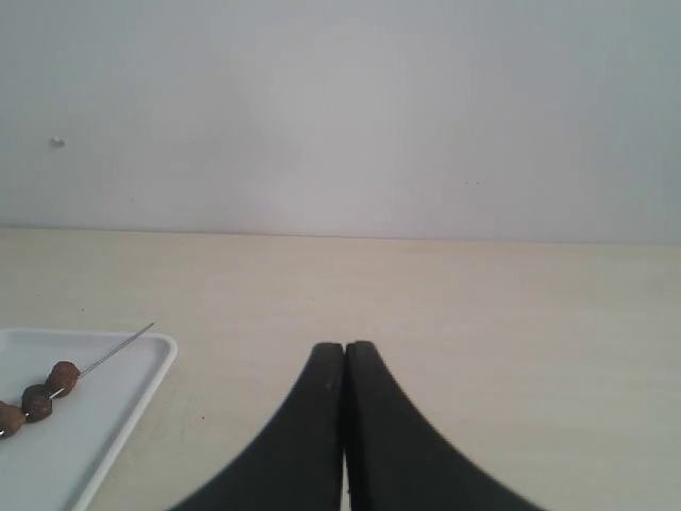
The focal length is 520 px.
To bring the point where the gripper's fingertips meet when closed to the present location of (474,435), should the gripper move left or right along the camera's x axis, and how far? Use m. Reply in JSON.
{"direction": "right", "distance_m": 0.099}

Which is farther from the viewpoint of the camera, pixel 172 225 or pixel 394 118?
pixel 172 225

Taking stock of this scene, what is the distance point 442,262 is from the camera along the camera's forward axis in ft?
2.156

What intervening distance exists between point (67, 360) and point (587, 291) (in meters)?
0.536

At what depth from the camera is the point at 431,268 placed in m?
0.639

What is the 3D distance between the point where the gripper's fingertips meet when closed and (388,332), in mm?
401

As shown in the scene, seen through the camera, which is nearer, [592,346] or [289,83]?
[592,346]

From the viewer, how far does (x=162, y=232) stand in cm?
73.8

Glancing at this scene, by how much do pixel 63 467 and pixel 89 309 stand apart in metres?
0.219

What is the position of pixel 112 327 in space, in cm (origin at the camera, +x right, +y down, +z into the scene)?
(-22.3, 9.1, 52.2)

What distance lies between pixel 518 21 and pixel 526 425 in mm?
423

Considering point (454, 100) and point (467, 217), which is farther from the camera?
point (467, 217)

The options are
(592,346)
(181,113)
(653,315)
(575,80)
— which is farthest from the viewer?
(181,113)

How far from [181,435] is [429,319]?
0.261 m

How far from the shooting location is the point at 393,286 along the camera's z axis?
0.597m

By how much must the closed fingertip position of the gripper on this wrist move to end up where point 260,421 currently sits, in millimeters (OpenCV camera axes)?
(-62, 110, 285)

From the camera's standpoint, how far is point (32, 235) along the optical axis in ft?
2.398

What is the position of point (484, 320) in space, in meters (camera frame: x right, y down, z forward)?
(0.148, 0.088, 0.534)

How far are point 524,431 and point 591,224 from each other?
378 mm

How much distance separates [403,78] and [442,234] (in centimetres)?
21.4

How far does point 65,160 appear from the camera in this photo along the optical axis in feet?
2.330

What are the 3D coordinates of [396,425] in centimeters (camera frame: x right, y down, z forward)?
(0.9, 2.9, 8.1)

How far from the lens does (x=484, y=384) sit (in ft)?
1.458

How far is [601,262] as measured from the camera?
65.8 centimetres

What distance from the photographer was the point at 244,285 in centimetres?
59.9

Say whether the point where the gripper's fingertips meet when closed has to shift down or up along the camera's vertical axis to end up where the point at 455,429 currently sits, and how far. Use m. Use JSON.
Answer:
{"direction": "down", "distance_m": 0.113}

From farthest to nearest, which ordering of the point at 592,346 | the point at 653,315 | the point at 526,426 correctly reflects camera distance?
the point at 653,315 → the point at 592,346 → the point at 526,426
